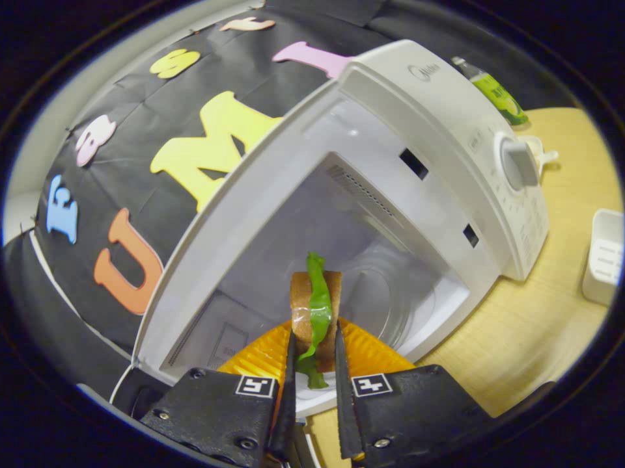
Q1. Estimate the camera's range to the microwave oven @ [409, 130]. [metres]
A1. About 0.095m from the camera.

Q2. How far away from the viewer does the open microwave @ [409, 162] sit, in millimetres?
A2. It's roughly 110mm from the lens.

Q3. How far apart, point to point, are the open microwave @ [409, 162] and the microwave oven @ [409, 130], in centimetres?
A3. Around 2.4cm.

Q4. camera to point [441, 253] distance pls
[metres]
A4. I'd say 0.131m.

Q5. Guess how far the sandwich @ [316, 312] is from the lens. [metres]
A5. 0.118m.

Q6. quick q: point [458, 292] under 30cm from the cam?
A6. Yes

